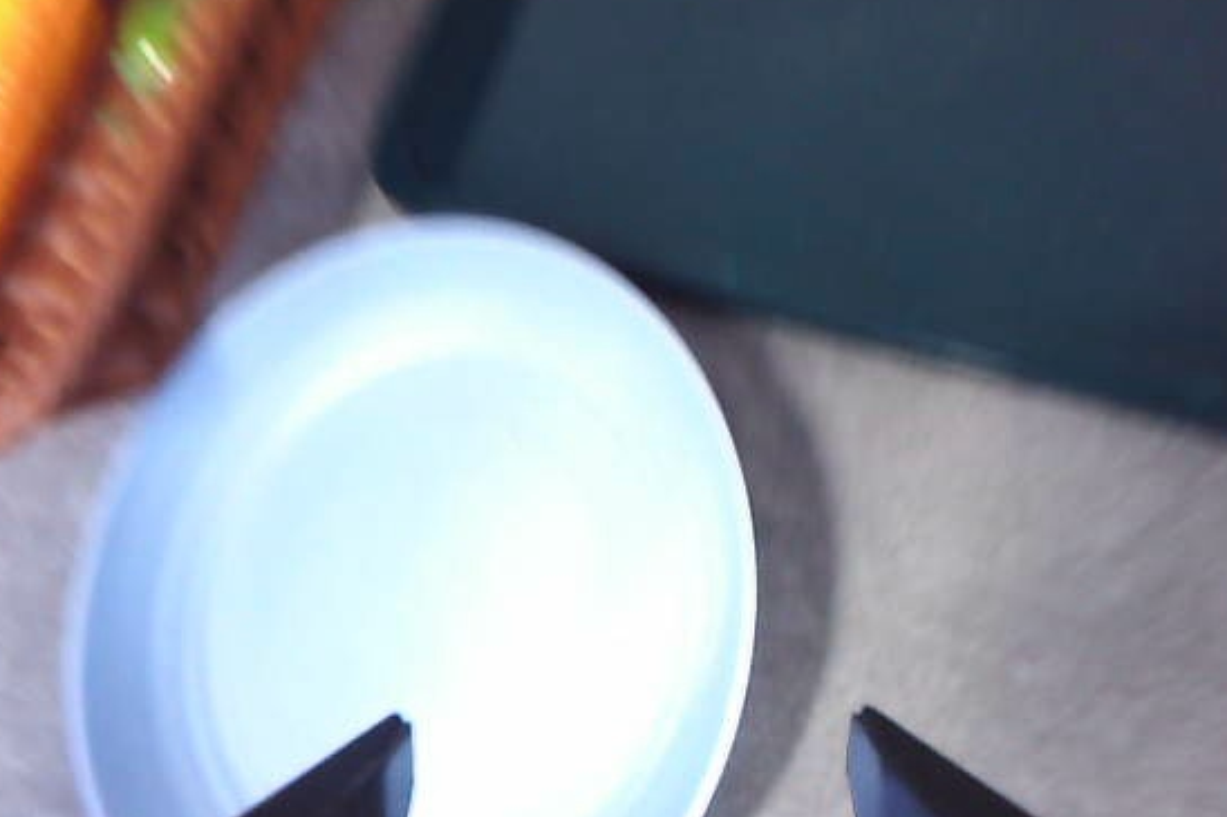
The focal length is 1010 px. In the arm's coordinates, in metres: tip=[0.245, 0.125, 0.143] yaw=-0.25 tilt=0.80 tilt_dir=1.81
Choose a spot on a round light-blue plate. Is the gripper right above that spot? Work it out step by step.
Round light-blue plate: at (231, 549)
Spot straight below the gripper: (851, 783)
Offset right in the picture ≈ -0.182 m
Offset up in the picture ≈ 0.068 m
Picture right, in the arm's axes = (cos(yaw), sin(yaw)) = (cos(-0.25), sin(-0.25)) = (0.969, -0.247)
Picture up, in the arm's axes = (-sin(yaw), cos(yaw)) = (0.247, 0.969)
Move = offset right × picture right + offset up × picture up = -0.182 × (0.969, -0.247) + 0.068 × (0.247, 0.969) = (-0.160, 0.111) m
Target = tip + move = (0.245, 0.125) + (-0.160, 0.111) = (0.085, 0.236) m
Length of the move = √((-0.160)² + 0.111²) = 0.195 m
Lined up (within 0.02 m)? 0.195 ≥ 0.02, so no
